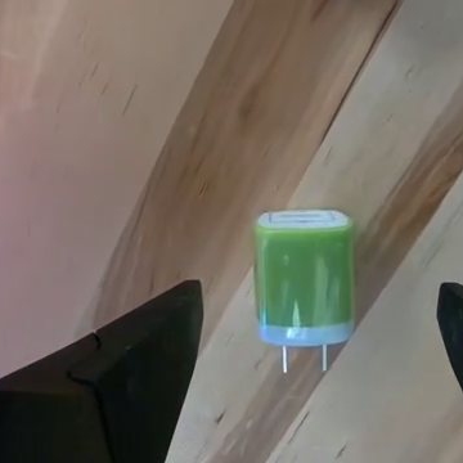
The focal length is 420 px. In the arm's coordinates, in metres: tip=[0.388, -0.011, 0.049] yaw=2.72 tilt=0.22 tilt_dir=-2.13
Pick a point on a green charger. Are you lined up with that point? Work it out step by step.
Green charger: at (305, 288)
Going straight down, the gripper lands at: (317, 301)
Offset right in the picture ≈ -0.003 m
Offset up in the picture ≈ 0.004 m
Picture right, in the arm's axes = (cos(yaw), sin(yaw)) = (cos(2.72), sin(2.72)) = (-0.912, 0.409)
Picture up, in the arm's axes = (-sin(yaw), cos(yaw)) = (-0.409, -0.912)
Move = offset right · picture right + offset up · picture up = -0.003 · (-0.912, 0.409) + 0.004 · (-0.409, -0.912) = (0.001, -0.005) m
Goal = tip + move = (0.388, -0.011) + (0.001, -0.005) = (0.389, -0.016) m
Length of the move = √(0.001² + (-0.005)²) = 0.005 m
Lined up (within 0.02 m)? 0.005 < 0.02, so yes
